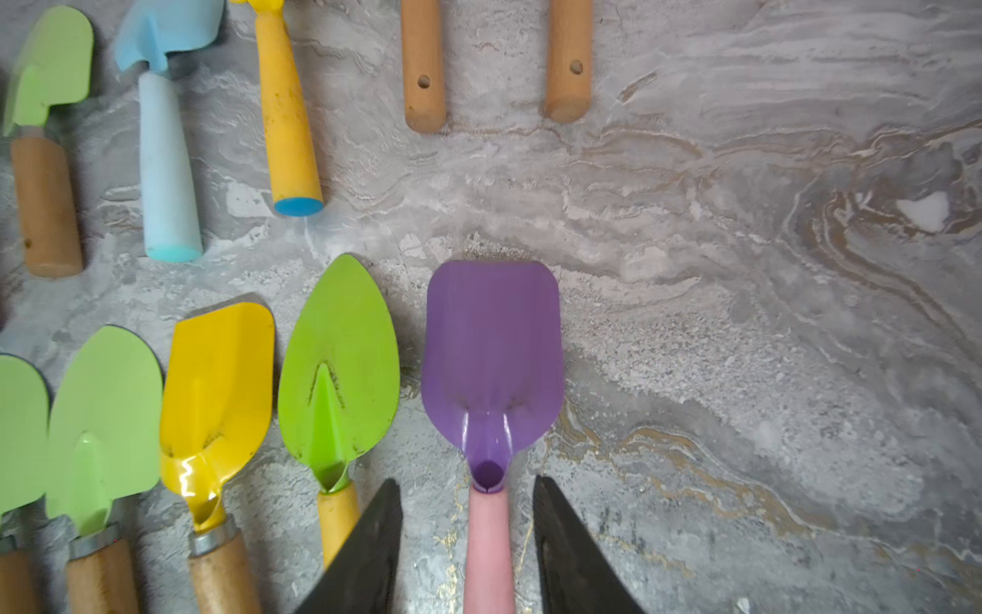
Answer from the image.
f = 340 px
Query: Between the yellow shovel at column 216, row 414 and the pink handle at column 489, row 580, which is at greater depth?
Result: yellow shovel
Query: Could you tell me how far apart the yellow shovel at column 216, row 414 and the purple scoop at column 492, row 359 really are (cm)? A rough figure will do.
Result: 14
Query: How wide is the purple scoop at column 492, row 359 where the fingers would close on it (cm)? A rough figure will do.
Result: 7
